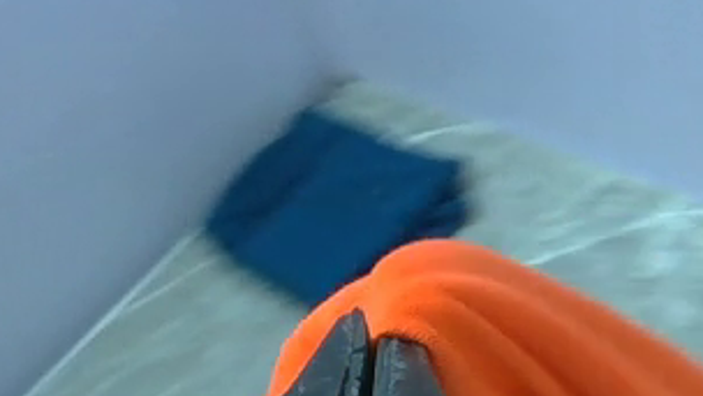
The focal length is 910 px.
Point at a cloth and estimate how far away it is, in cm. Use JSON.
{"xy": [331, 198], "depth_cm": 89.2}
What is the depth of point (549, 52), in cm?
79.8
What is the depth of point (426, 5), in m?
0.872
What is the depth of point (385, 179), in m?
0.883
